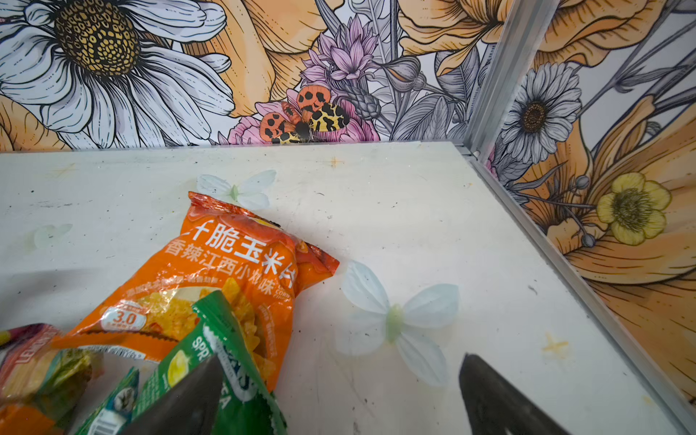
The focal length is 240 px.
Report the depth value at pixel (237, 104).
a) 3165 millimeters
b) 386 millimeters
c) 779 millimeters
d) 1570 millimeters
b
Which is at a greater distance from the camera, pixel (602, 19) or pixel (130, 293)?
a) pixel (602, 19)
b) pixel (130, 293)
a
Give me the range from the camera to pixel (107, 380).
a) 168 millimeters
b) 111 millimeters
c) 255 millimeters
a
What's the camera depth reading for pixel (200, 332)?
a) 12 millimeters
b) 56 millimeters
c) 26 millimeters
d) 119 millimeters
d
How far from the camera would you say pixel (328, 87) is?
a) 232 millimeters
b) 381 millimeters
b
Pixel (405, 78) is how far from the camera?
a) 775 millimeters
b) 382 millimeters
b
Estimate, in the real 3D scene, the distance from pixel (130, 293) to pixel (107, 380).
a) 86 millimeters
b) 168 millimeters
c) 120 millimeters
a
